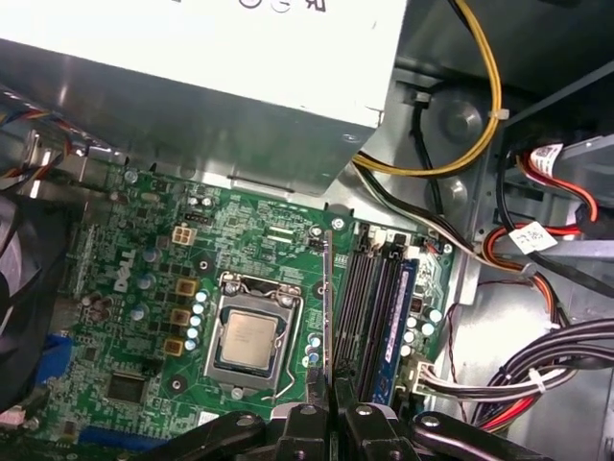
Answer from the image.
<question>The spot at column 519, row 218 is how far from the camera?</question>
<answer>25.6cm</answer>
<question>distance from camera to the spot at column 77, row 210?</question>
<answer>20.4cm</answer>
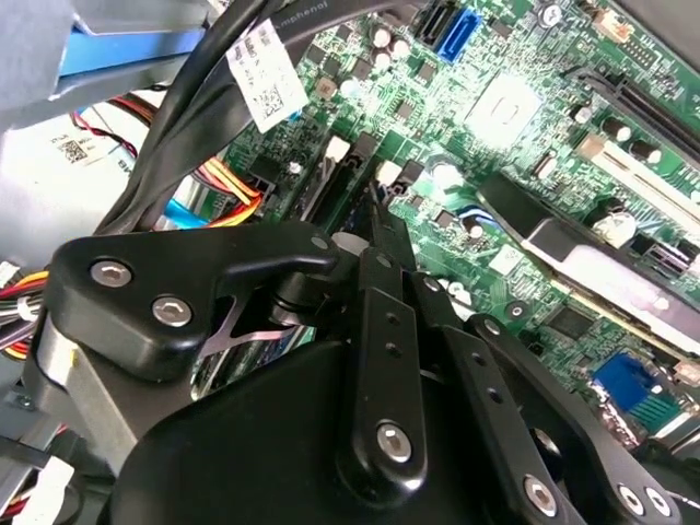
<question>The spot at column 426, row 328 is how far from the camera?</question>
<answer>11.0cm</answer>
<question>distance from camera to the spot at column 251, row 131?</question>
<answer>16.9cm</answer>
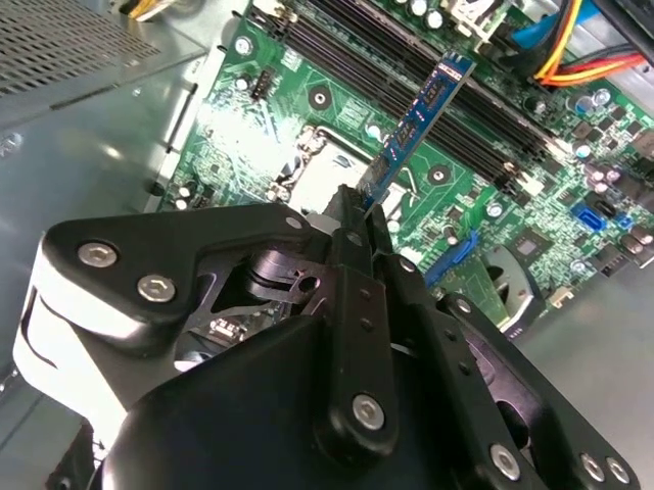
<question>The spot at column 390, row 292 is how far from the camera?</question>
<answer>11.8cm</answer>
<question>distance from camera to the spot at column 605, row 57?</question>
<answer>14.9cm</answer>
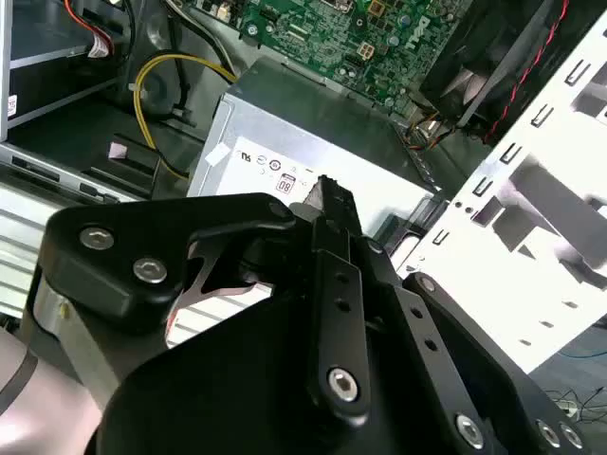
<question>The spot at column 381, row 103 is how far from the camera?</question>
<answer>33.7cm</answer>
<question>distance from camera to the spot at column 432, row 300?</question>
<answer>11.4cm</answer>
